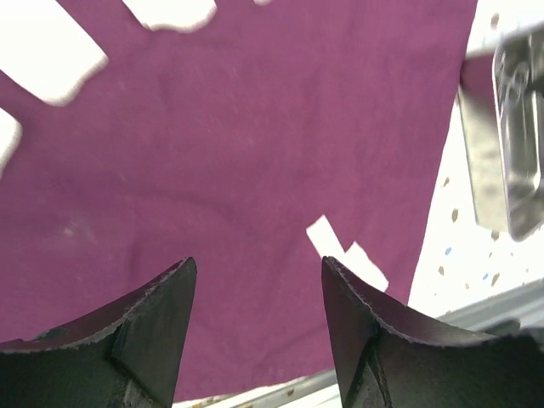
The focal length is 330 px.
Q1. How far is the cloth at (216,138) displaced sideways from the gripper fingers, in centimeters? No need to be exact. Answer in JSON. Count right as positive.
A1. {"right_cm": -4}

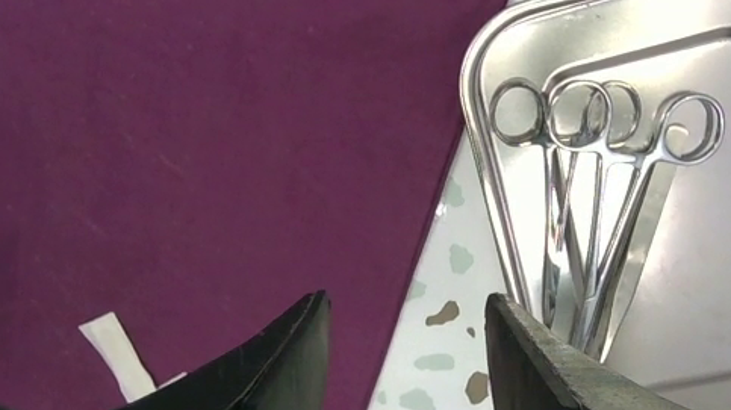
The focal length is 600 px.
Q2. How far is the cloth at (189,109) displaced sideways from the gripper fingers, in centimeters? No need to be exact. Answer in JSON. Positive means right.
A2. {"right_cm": -10}

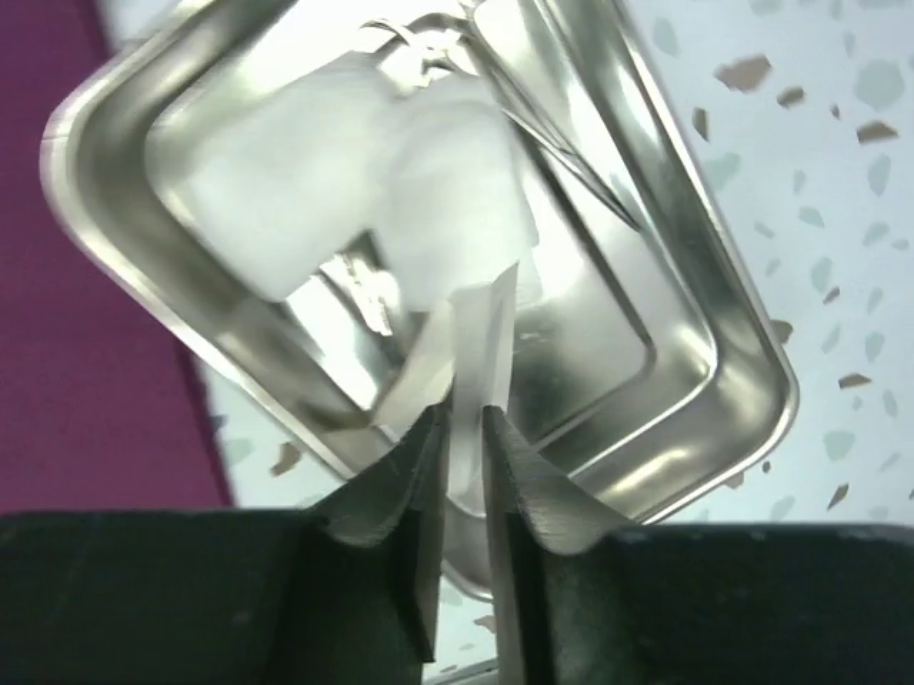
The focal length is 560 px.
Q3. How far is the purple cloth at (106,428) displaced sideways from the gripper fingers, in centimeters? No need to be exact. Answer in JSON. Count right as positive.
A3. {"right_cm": -15}

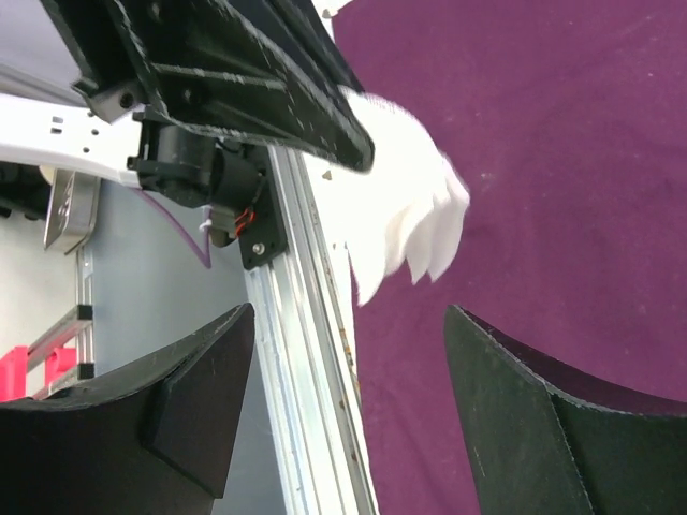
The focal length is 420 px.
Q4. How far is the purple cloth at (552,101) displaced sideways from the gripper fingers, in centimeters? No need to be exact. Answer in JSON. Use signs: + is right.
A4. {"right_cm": 15}

